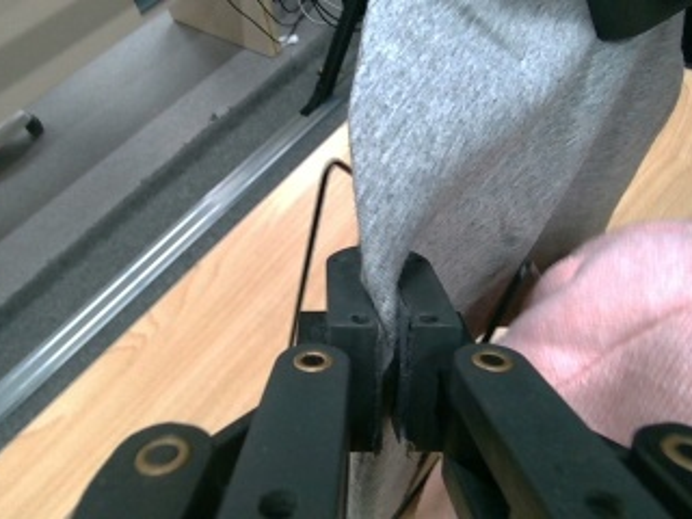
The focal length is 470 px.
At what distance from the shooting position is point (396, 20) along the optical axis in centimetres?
8.4

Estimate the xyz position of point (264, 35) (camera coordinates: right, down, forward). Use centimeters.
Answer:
(-26.3, -72.4, 149.5)

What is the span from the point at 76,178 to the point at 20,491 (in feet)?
4.102

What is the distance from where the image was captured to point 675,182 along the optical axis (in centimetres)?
38.4

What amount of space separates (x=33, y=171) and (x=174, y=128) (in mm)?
458

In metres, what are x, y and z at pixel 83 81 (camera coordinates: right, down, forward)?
(-0.946, -0.643, 1.628)

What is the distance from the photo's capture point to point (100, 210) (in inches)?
49.71

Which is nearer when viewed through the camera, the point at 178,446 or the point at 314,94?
the point at 178,446

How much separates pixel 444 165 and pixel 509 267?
9.5 centimetres

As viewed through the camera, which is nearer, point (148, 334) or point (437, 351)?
point (437, 351)

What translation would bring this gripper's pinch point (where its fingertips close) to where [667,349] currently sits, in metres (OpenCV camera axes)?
(0.076, 0.016, 0.009)

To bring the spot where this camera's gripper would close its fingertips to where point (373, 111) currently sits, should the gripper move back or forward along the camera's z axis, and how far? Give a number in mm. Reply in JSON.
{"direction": "back", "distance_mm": 28}

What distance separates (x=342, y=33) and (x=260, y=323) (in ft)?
3.732

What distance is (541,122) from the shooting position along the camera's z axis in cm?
12.5

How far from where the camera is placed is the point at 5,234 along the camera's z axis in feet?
4.150

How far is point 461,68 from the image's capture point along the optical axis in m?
0.089

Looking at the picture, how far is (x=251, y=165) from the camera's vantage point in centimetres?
128.0

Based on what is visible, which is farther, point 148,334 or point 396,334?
point 148,334

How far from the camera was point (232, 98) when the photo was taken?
1452mm

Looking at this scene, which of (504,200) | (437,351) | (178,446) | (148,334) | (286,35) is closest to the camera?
(178,446)

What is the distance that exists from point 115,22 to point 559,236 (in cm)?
127.9

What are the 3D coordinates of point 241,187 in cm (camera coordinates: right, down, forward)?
(-28.3, -19.5, 124.5)

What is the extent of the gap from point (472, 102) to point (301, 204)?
33.9 centimetres

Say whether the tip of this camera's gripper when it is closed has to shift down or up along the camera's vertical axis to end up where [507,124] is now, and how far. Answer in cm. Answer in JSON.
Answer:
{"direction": "up", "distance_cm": 3.4}

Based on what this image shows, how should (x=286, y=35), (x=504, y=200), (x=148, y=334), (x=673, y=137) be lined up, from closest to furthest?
(x=504, y=200) → (x=148, y=334) → (x=673, y=137) → (x=286, y=35)

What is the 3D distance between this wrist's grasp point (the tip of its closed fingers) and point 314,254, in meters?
0.281

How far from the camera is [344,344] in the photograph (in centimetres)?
8.1
